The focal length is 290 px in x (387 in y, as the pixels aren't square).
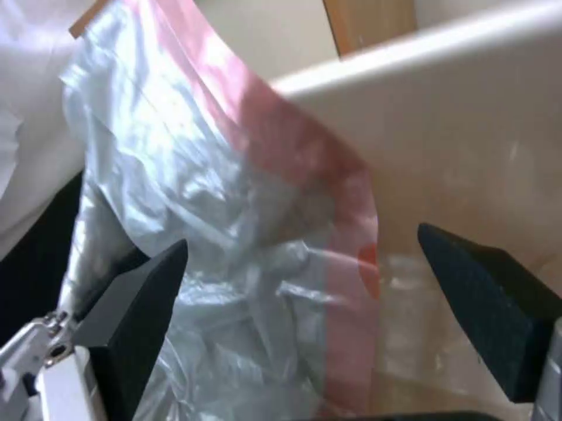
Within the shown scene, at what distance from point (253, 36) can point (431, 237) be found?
0.884ft

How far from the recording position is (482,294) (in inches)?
3.43

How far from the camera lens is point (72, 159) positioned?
0.466 meters

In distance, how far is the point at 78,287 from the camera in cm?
15.8

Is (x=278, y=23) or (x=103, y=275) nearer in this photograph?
(x=103, y=275)

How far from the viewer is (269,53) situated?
321 millimetres

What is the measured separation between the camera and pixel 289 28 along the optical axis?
29.5 centimetres

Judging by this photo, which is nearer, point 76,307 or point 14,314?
point 76,307

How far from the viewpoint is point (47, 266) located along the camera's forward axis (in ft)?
1.436

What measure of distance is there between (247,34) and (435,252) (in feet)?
0.912

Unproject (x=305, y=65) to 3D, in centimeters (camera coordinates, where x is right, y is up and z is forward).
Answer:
(2.7, 12.2, 31.5)

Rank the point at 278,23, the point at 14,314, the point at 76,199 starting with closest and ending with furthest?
the point at 278,23, the point at 14,314, the point at 76,199

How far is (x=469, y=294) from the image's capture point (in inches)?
3.66

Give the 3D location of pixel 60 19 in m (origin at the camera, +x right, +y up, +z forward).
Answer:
(-0.367, 0.240, 0.470)

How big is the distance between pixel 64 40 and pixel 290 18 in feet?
1.359

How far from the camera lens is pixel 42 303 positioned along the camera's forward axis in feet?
1.425

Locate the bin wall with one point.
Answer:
(469, 134)

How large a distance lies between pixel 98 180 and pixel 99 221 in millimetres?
23
